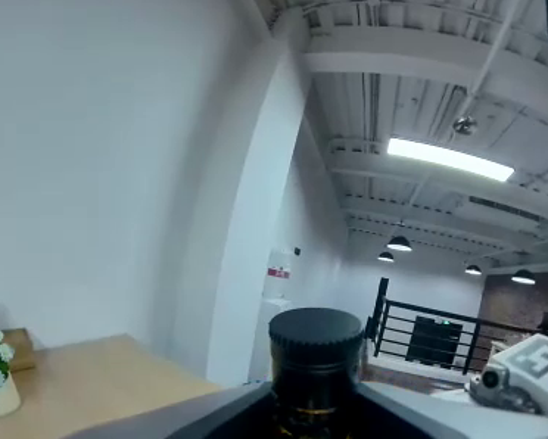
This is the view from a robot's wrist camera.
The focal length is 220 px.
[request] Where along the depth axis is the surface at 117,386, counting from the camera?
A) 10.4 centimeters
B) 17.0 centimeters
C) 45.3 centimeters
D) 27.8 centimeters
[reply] C
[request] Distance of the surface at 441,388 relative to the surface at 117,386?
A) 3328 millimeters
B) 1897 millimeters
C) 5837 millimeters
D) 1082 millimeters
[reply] A
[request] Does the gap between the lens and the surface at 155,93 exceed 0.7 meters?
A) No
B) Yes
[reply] B
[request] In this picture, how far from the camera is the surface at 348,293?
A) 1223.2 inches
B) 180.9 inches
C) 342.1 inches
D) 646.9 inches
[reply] B
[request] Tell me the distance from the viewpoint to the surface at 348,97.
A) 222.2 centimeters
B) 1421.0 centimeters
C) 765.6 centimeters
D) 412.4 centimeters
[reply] A
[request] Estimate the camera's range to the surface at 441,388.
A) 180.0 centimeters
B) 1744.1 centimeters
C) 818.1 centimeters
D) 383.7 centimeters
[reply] A
